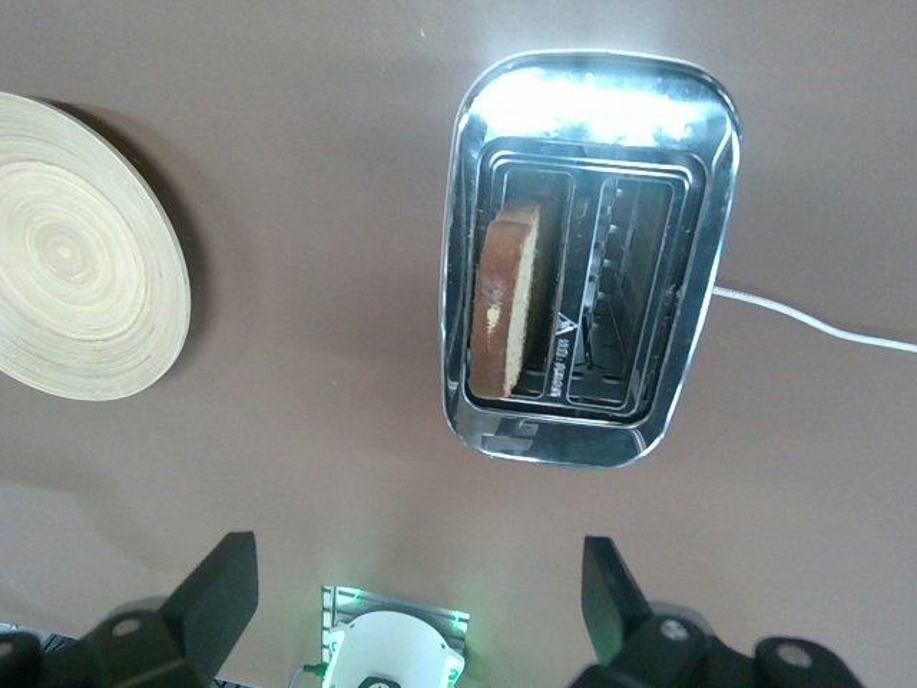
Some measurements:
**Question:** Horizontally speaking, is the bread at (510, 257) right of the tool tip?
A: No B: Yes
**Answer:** B

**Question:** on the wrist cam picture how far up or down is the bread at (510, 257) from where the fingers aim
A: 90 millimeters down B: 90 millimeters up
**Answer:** B

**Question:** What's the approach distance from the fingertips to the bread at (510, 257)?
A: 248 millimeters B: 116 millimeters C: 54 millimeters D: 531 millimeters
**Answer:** B

